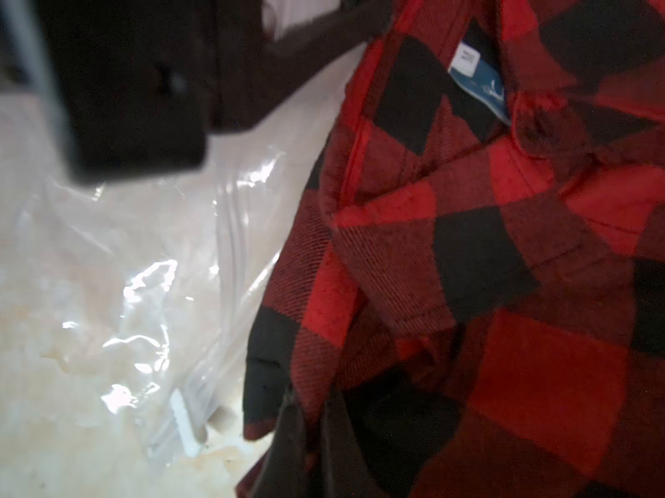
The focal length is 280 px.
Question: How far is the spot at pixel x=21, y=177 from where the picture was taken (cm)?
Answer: 20.9 cm.

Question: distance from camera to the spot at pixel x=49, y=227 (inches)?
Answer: 7.7 in.

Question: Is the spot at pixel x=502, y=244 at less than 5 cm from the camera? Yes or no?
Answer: No.

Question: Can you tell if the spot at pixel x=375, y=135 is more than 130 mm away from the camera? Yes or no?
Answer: No.

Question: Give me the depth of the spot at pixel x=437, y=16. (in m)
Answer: 0.112 m.

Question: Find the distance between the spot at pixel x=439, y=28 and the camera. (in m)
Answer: 0.112 m.

